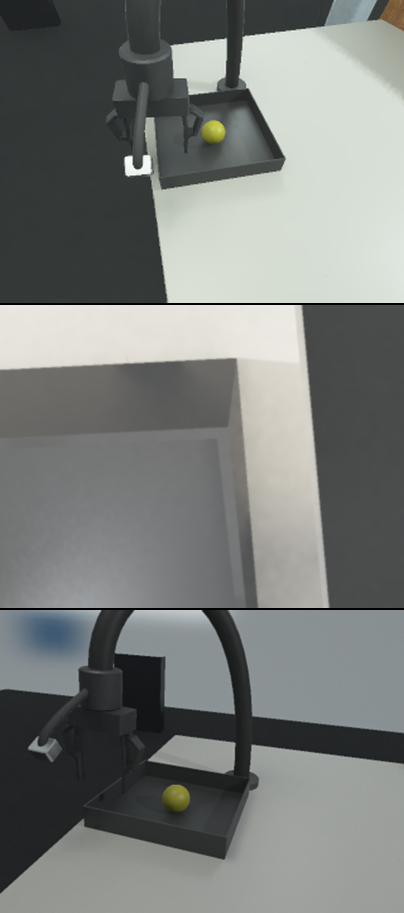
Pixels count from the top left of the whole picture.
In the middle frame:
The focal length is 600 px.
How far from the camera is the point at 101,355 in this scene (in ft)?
0.559

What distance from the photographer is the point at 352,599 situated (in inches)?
48.04

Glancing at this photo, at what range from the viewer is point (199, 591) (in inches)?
8.07

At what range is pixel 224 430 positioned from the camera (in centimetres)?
12.9

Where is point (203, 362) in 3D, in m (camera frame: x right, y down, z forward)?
(0.001, -0.026, 0.166)

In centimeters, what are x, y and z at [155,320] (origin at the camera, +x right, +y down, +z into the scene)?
(-1.2, -3.6, 16.4)

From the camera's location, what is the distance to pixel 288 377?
0.550 feet

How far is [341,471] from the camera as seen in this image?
1076 mm

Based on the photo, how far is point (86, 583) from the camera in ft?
0.680

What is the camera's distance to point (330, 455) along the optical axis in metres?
1.061

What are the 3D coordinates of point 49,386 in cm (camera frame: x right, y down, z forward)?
(-3.9, -1.8, 16.0)

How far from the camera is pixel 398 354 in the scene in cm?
96.0
